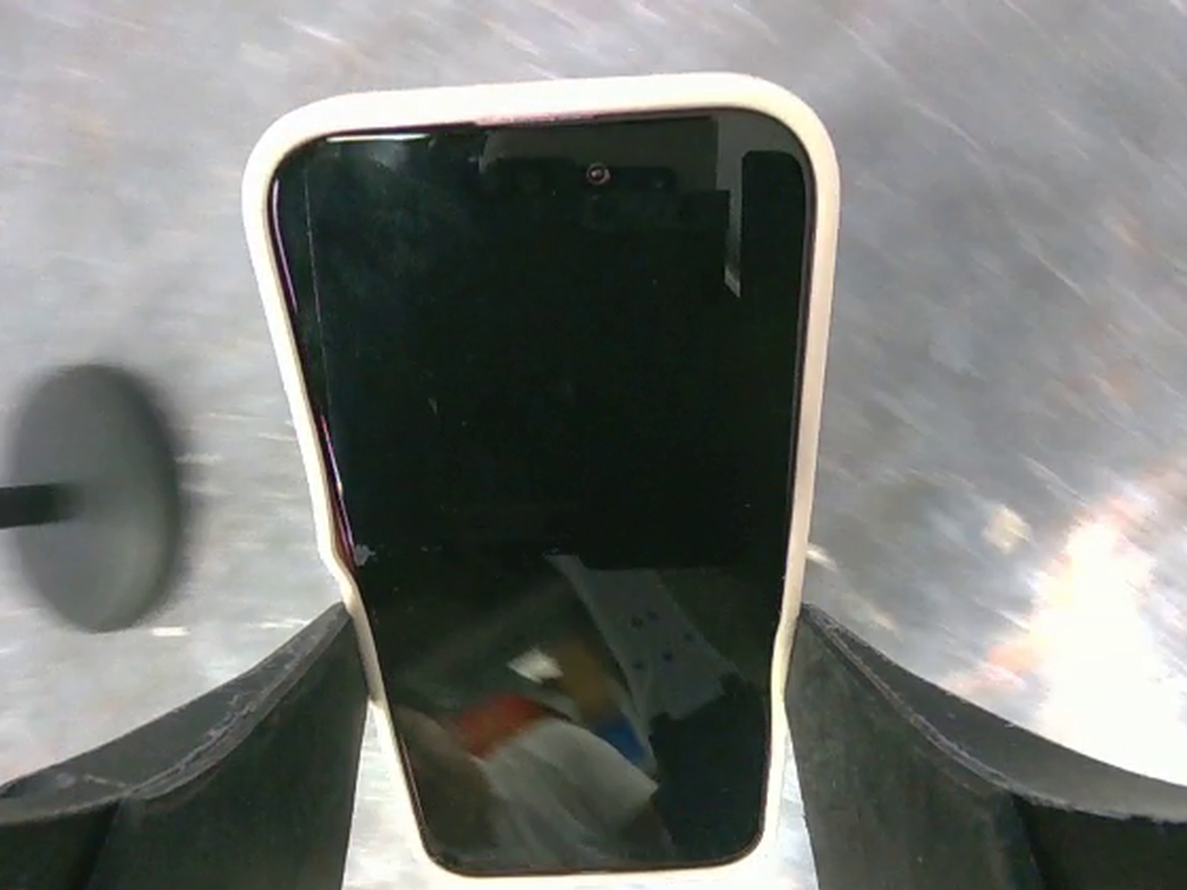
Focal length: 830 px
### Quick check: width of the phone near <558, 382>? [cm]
7

